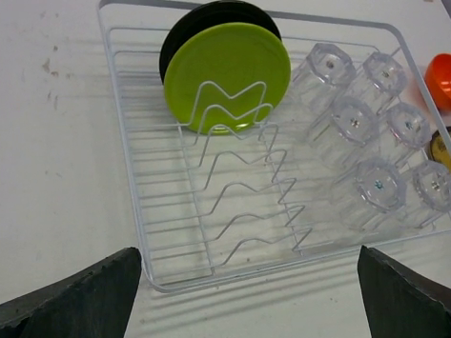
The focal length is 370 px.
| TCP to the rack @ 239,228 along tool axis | 20.6cm |
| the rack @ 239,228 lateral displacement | left 2.2cm |
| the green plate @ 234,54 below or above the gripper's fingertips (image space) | above |
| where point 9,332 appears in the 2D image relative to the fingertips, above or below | below |
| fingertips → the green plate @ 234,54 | 31.2cm |
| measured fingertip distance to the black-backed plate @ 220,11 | 33.4cm |
